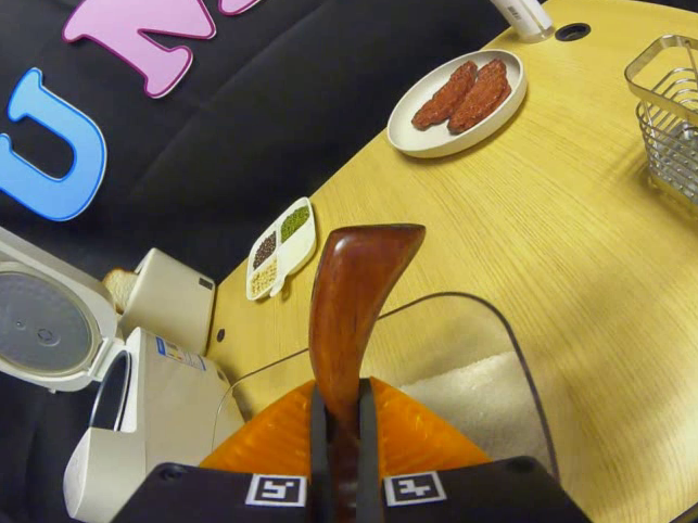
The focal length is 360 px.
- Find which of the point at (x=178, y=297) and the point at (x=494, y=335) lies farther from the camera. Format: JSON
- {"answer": "point at (x=178, y=297)"}
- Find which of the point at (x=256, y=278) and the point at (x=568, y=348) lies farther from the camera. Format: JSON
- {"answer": "point at (x=256, y=278)"}
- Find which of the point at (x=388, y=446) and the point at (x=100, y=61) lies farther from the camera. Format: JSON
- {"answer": "point at (x=100, y=61)"}
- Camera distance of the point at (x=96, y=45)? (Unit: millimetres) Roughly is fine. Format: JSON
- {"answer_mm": 380}
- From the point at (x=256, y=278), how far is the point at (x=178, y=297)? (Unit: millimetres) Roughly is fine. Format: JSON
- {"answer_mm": 172}
